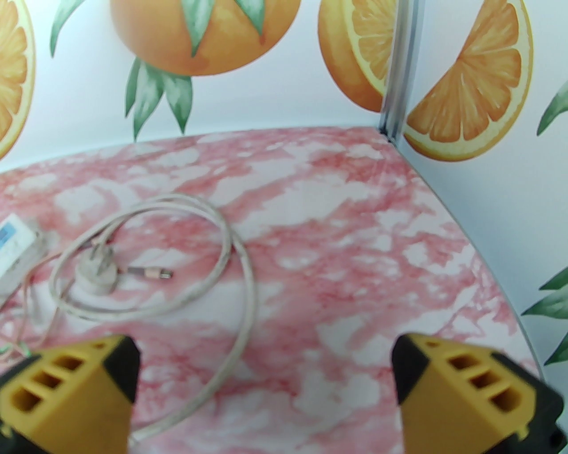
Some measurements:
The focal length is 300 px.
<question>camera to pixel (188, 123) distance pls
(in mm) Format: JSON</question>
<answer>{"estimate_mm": 429}</answer>
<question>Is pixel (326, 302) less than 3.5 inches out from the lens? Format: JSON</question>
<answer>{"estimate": false}</answer>
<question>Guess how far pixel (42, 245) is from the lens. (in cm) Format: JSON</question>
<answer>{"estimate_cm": 24.3}</answer>
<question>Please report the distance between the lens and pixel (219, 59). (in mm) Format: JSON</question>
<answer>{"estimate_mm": 371}</answer>
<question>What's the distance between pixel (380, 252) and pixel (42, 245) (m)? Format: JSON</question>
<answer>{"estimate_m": 0.339}</answer>
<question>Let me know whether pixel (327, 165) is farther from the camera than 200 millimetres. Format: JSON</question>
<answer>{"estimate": true}</answer>
